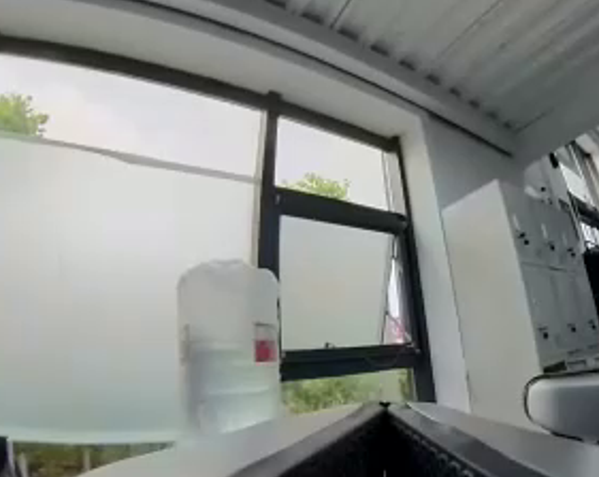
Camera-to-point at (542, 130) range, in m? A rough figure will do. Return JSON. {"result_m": 2.3}
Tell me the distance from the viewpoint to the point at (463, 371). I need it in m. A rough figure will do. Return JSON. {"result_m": 1.4}
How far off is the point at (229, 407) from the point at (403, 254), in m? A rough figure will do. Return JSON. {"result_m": 1.5}
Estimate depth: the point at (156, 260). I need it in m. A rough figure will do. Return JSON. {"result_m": 1.5}
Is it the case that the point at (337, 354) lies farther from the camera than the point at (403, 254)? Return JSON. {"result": false}
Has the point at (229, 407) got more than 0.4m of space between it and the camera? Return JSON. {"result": true}
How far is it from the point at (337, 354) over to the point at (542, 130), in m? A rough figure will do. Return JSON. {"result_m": 2.6}
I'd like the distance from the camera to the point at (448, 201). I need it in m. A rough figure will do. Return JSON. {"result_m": 1.9}
